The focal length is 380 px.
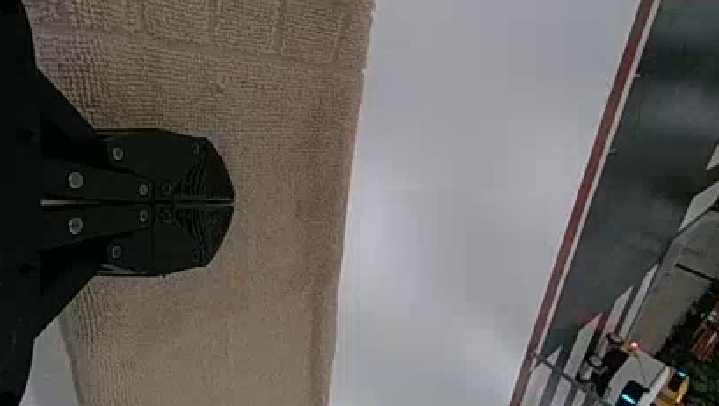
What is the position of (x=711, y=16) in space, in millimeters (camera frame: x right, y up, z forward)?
(2757, 1463, 2956)

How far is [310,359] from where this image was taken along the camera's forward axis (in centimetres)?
29.7

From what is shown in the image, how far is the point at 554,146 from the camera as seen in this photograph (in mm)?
416

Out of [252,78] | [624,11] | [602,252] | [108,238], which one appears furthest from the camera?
[602,252]

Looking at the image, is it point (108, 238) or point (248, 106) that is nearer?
point (108, 238)

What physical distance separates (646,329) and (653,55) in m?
5.175

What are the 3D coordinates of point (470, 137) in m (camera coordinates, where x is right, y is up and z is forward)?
(0.092, 0.054, 0.317)

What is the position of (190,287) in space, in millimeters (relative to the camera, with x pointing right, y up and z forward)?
(-88, -44, 197)

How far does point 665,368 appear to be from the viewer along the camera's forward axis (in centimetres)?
441.2

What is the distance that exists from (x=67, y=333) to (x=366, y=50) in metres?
0.210

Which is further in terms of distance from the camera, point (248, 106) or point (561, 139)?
point (561, 139)

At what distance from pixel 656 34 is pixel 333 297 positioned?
10.569 ft

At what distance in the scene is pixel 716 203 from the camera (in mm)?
6107

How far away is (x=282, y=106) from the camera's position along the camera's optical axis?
0.207 metres

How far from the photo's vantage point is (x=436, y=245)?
0.347 metres

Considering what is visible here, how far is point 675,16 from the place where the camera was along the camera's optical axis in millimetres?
2581

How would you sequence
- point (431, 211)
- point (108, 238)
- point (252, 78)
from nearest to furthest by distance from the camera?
point (108, 238), point (252, 78), point (431, 211)

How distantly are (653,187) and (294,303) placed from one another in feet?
14.979

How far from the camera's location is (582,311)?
377.0cm

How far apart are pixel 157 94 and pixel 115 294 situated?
94mm

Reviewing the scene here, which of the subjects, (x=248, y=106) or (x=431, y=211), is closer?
(x=248, y=106)

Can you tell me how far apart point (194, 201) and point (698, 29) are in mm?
4080

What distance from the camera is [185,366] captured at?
0.212 m
